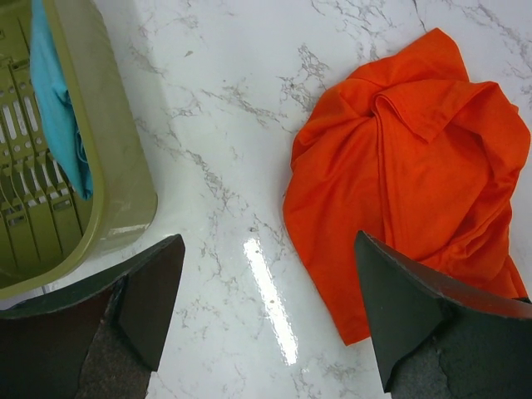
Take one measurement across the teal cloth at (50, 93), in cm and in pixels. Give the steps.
Physical span ≈ 17.0 cm
Endpoints: (31, 20), (77, 192)
Apparent span = √((77 − 31)² + (192 − 20)²) = 178 px
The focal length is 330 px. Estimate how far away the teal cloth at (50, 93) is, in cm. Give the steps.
Distance from the camera = focal length × physical span / apparent span = 330 × 17.0 / 178 = 31.5 cm
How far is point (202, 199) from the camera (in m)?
0.425
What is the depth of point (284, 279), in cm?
41.4
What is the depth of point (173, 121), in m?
0.431
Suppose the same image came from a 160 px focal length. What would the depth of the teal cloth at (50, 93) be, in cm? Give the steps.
Distance from the camera = focal length × physical span / apparent span = 160 × 17.0 / 178 = 15.3 cm
